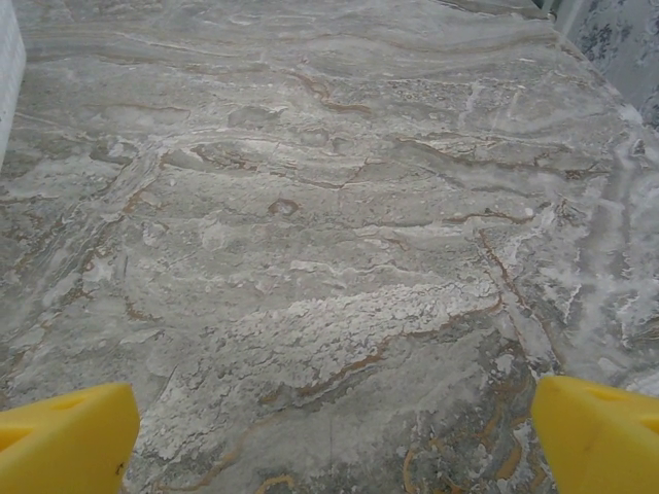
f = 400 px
### In this picture, the white container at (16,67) is left of the gripper or right?
left

### Depth of the white container from the viewer? Give it in inches.
10

### Work out whether, in its camera frame, the gripper shifts up or down to point straight at the white container.
up

